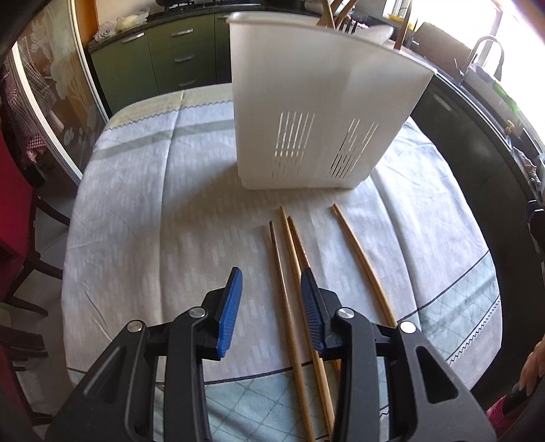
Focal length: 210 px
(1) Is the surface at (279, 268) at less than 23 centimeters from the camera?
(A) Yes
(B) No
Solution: A
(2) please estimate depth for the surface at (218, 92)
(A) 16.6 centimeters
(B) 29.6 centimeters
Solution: B
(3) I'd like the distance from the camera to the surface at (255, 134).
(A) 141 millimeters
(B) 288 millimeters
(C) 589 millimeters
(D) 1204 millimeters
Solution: A
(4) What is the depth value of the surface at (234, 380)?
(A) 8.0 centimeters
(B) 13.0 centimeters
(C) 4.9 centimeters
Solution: B
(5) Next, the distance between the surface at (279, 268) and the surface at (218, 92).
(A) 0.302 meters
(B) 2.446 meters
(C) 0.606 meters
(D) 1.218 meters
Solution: A
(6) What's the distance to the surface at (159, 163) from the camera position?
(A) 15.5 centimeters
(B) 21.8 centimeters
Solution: B
